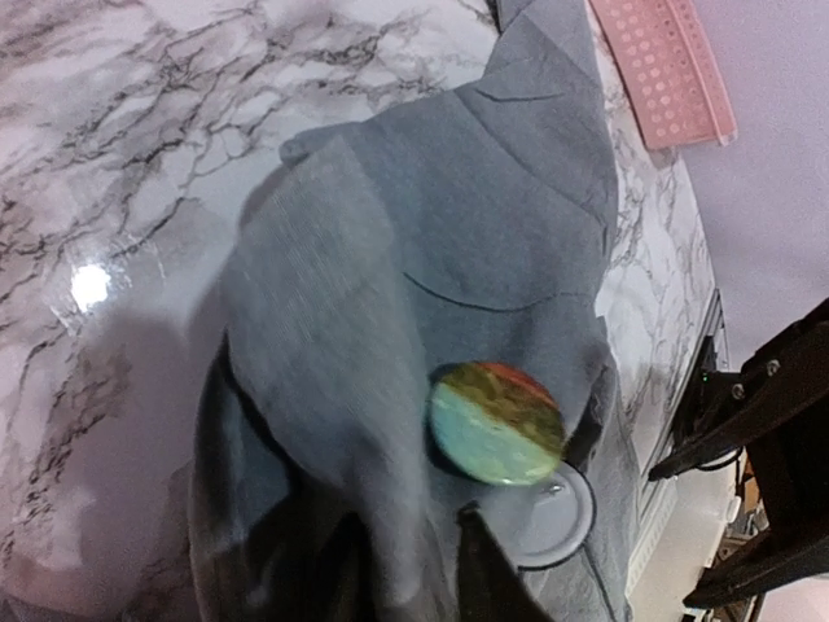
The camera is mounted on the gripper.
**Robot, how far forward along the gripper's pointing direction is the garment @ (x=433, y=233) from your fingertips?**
13.2 centimeters

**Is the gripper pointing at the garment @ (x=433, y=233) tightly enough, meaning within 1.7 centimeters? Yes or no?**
No

